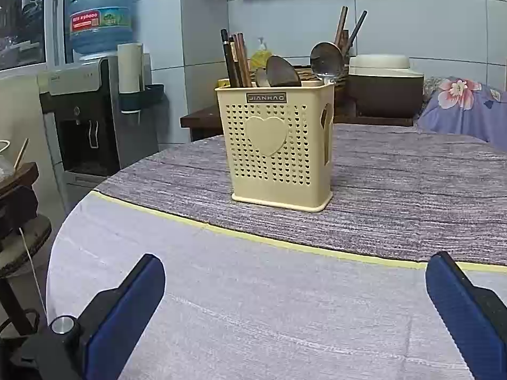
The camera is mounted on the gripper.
Please work out how wide the metal spoon located at <325, 60> is. Answer in centimeters. Answer in JSON.
Answer: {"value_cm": 3.9}
What distance separates the metal spoon located at <325, 60> from the camera? Answer in centimeters. Answer in JSON.
Answer: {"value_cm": 37.6}
What is the direct line distance between the metal spoon located at <325, 60> and the beige utensil holder located at <277, 132>? Answer in centimeters. Answer in JSON.
Answer: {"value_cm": 10.3}
